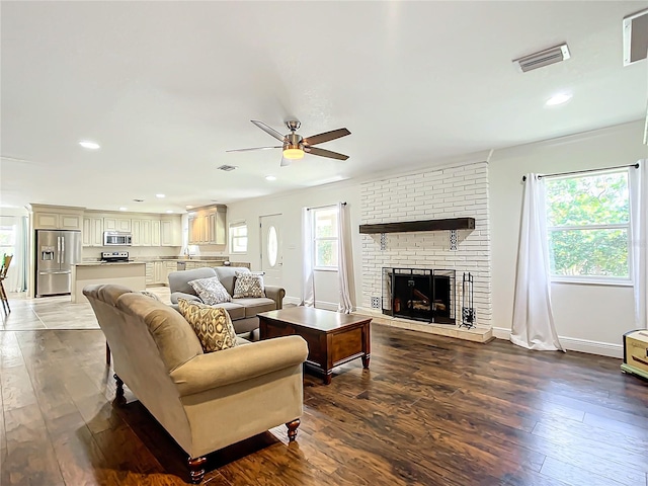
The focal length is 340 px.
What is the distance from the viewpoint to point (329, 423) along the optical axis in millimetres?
2361

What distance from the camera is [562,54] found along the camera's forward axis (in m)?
2.20

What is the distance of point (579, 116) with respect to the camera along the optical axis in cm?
333

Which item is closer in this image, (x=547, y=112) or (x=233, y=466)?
(x=233, y=466)

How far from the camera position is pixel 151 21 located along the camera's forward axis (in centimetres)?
183

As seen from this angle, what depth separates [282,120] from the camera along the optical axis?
126 inches

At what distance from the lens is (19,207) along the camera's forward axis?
8930 mm

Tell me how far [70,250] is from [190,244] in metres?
2.97

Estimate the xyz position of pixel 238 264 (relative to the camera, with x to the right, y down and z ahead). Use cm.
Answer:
(-223, 57, 875)

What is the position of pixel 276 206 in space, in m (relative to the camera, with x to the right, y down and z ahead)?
(-1.09, -0.85, 7.74)

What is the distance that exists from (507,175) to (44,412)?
5338mm

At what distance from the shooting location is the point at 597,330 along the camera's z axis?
12.3ft

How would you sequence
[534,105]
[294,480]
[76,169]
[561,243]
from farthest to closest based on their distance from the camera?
1. [76,169]
2. [561,243]
3. [534,105]
4. [294,480]

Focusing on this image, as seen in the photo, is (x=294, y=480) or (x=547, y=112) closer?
(x=294, y=480)

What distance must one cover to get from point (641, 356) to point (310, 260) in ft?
16.5

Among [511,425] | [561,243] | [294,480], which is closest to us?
[294,480]

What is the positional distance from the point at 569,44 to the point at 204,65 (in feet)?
7.77

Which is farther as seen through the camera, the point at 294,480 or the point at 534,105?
the point at 534,105

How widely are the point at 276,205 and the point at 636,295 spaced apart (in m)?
6.24

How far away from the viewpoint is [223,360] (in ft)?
5.82

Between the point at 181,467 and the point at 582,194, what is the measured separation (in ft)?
15.4

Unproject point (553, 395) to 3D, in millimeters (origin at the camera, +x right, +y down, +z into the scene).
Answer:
(1896, 1260, 2771)

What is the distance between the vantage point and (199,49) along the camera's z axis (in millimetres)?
2090
